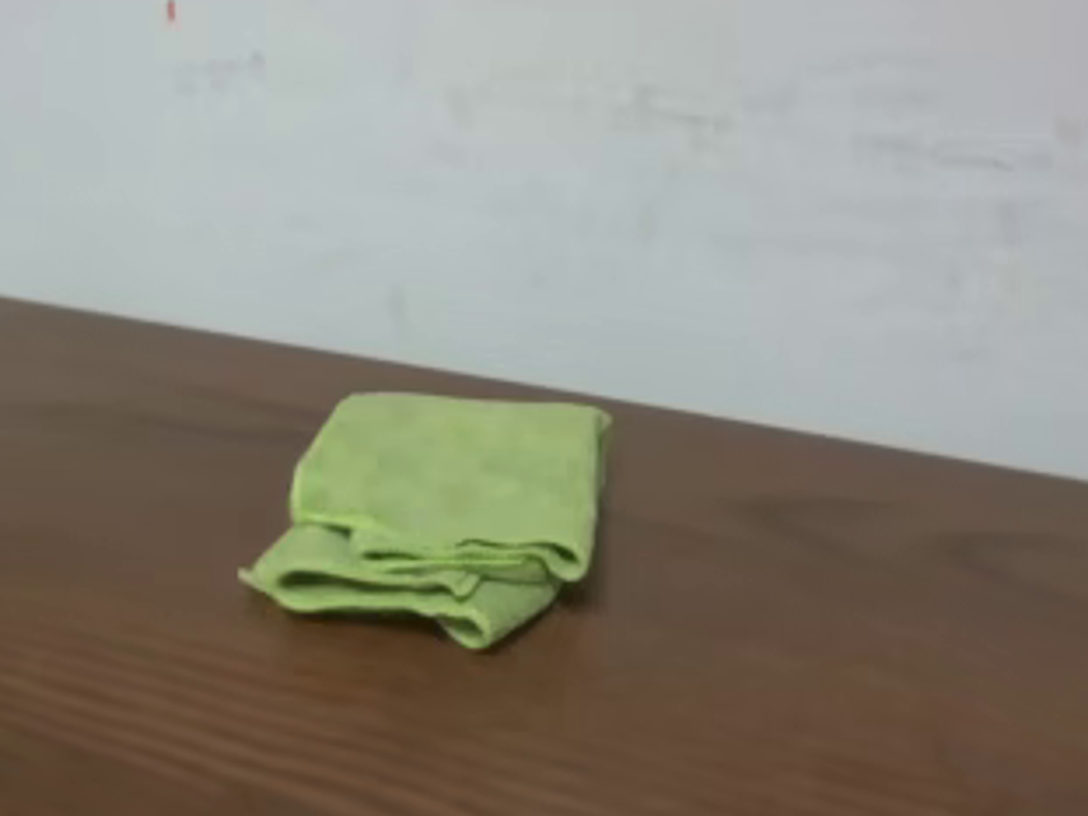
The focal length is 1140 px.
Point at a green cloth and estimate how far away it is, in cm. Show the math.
Position in the image: (446, 485)
Edge pixels: (293, 493), (594, 536)
Apparent size = sqrt((594 - 293)^2 + (536 - 493)^2) = 304 px
Actual size ≈ 11.8 cm
Depth = focal length * actual size / apparent size = 1140 * 11.8 / 304 = 44.2 cm
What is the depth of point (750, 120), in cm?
56.8
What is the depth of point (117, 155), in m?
0.680
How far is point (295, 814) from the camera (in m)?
0.347
